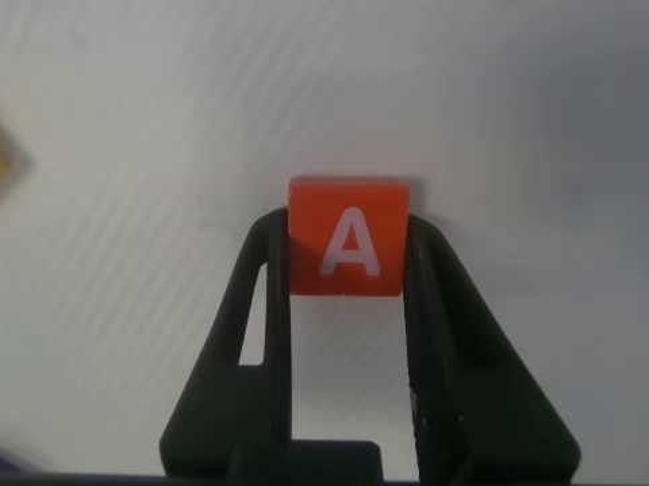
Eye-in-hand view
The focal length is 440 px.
> Say how far pixel <537, 81> is from the block near <348, 236>. [m] A rough figure will do.
0.07 m
> Checking: how far is the block near <348, 236> from my camera right now in m? A rough figure will do.
0.11 m
> Please report the distance between the lens and pixel <116, 281>. [m] A rough figure will do.
0.13 m
> Is the separation between pixel <180, 76> and the camera under 0.055 m? True or false?
false
